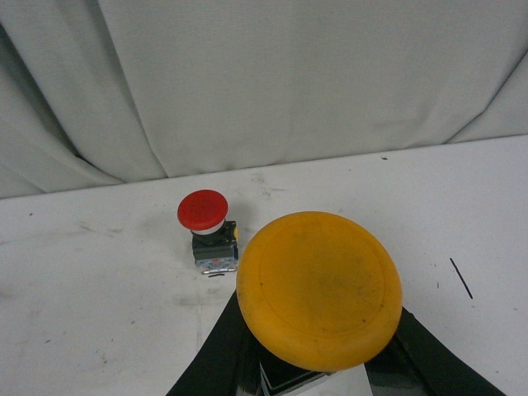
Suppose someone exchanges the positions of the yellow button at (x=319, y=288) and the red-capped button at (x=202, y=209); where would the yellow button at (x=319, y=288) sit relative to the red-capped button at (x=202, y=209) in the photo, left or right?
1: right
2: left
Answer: 2
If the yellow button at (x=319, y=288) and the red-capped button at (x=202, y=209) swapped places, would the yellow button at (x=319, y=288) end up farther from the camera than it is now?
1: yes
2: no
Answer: 1
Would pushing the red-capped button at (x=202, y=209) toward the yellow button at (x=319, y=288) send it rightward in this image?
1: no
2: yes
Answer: 2
